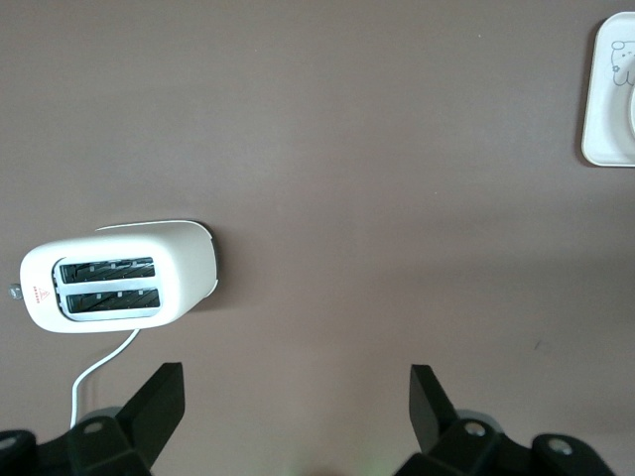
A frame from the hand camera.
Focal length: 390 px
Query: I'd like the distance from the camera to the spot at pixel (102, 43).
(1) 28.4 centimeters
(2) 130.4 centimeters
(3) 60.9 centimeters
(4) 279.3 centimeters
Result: (3)
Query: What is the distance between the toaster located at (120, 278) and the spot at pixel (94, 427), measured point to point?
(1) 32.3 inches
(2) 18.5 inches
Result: (2)
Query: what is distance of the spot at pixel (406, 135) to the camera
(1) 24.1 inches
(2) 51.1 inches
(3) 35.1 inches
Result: (1)
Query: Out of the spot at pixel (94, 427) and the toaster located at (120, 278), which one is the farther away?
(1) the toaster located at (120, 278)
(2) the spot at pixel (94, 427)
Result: (1)
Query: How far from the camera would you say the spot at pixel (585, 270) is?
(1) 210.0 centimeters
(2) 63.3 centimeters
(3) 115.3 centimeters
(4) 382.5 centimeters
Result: (2)
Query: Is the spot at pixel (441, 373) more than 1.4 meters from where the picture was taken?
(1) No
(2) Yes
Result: (1)
